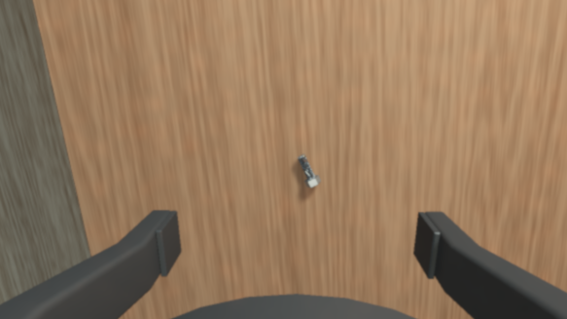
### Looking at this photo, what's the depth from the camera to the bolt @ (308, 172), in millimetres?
Seen from the camera, the bolt @ (308, 172) lies at a depth of 240 millimetres.

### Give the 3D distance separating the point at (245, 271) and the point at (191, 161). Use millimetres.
The Euclidean distance from the point at (245, 271) to the point at (191, 161) measures 94 millimetres.

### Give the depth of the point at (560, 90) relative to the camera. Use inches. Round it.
The point at (560, 90) lies at roughly 9 inches from the camera.

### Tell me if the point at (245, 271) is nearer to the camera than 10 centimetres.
No

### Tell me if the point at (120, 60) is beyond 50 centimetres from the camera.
No

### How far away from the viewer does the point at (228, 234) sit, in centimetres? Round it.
The point at (228, 234) lies at roughly 26 centimetres from the camera.

